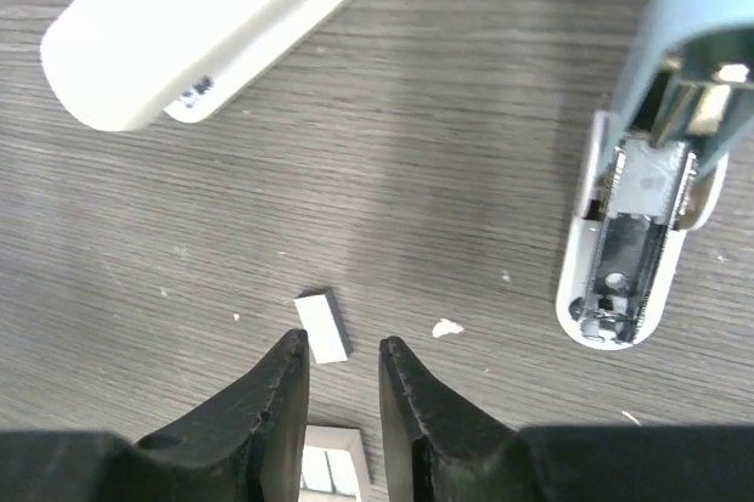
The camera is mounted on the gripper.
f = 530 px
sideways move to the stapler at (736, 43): right by 5.4 centimeters
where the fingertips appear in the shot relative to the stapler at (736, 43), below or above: below
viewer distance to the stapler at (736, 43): 7.0 centimeters
